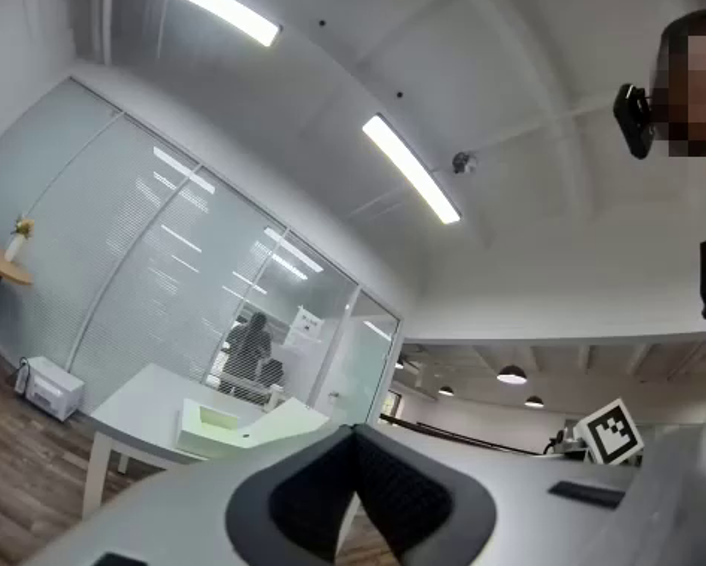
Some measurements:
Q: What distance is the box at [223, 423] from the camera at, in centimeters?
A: Its depth is about 67.4 centimeters.
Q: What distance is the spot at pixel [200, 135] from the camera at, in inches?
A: Close to 72.5 inches.
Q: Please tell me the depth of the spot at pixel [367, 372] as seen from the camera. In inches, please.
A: It's about 107.8 inches away.
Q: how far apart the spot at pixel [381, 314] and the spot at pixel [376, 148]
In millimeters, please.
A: ~2083 millimeters
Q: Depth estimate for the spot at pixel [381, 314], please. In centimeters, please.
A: Somewhere near 305.3 centimeters.
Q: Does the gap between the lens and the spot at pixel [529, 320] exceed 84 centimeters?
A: Yes
